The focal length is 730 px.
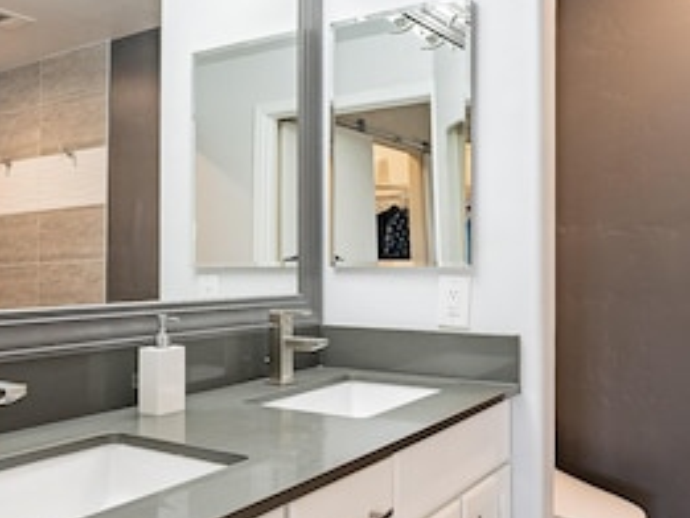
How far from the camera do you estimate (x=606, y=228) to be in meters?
2.57

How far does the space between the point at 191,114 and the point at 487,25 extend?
30.7 inches

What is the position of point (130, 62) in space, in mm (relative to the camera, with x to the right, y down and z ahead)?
(-469, -428, 1552)

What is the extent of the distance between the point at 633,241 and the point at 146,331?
174cm

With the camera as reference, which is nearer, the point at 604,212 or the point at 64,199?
the point at 64,199

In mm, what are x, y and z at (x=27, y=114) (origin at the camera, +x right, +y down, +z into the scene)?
(-598, -270, 1329)

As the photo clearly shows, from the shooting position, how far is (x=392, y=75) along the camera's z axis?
2000 millimetres

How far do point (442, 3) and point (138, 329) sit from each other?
1137 mm

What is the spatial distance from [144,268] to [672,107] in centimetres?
185

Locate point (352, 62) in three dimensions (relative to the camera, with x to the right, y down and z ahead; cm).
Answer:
(2, -56, 206)

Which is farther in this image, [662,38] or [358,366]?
[662,38]

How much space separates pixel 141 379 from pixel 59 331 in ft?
0.61

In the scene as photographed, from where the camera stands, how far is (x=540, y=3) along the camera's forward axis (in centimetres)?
179

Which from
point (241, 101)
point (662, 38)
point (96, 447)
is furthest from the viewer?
point (662, 38)

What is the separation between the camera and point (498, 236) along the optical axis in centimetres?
184

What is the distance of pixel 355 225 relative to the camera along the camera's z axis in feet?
6.73

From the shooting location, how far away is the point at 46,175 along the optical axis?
136 cm

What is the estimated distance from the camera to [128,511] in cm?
85

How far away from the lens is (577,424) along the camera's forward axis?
262cm

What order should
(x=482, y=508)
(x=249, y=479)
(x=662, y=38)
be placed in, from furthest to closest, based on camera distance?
(x=662, y=38), (x=482, y=508), (x=249, y=479)

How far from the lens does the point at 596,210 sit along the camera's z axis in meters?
2.59

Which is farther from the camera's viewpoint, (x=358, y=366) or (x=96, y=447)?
(x=358, y=366)

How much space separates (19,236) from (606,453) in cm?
208
